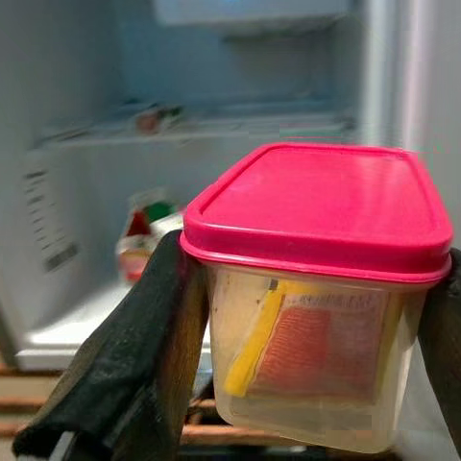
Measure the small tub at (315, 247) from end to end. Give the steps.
Real size ≈ 9.8 cm
Opposite edges: (284, 435), (333, 145)
Size in the image = sqrt((333 - 284)^2 + (435 - 145)^2) = 294 px
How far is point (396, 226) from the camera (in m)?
0.081
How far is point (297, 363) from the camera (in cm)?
9.7
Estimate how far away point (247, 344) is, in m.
0.095
